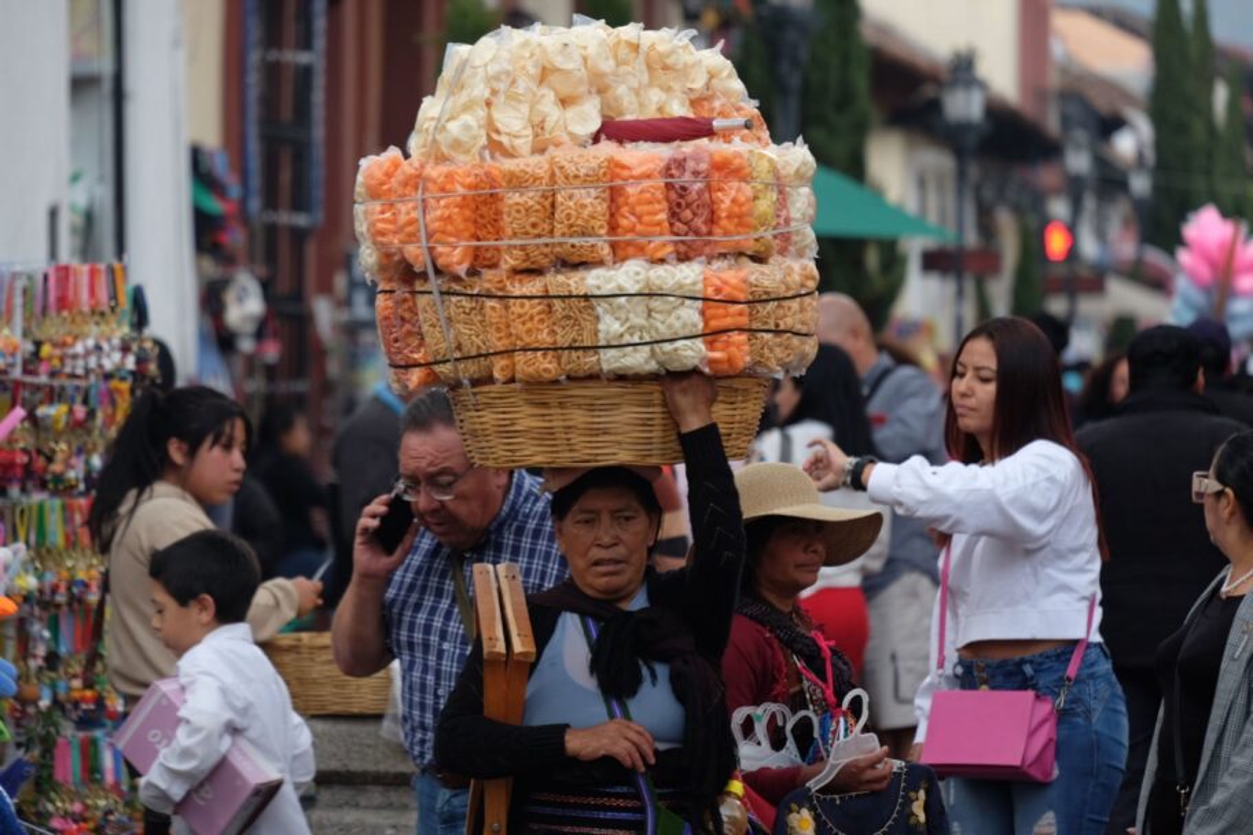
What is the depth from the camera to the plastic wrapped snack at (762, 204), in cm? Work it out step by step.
Edge pixels: (761, 150), (765, 259)
Actual span across the line of sight ~ 22.0 cm
Span in pixels = sqrt((765 - 761)**2 + (259 - 150)**2) = 109 px
Focal length ~ 5050 px
Depth = focal length * actual span / span in pixels = 5050 * 22.0 / 109 = 1019.3 cm
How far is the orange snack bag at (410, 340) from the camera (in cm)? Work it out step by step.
Edge pixels: (387, 289), (418, 392)
Actual span across the line of sight ~ 22.4 cm
Span in pixels = sqrt((418 - 387)**2 + (392 - 289)**2) = 108 px
Depth = focal length * actual span / span in pixels = 5050 * 22.4 / 108 = 1047.4 cm
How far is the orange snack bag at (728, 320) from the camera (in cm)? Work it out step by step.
Edge pixels: (724, 265), (726, 375)
Actual span across the line of sight ~ 21.6 cm
Span in pixels = sqrt((726 - 724)**2 + (375 - 265)**2) = 110 px
Depth = focal length * actual span / span in pixels = 5050 * 21.6 / 110 = 991.6 cm
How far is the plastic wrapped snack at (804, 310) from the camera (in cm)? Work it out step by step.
Edge pixels: (802, 259), (800, 374)
Actual span across the line of sight ~ 23.6 cm
Span in pixels = sqrt((802 - 800)**2 + (374 - 259)**2) = 115 px
Depth = focal length * actual span / span in pixels = 5050 * 23.6 / 115 = 1036.3 cm
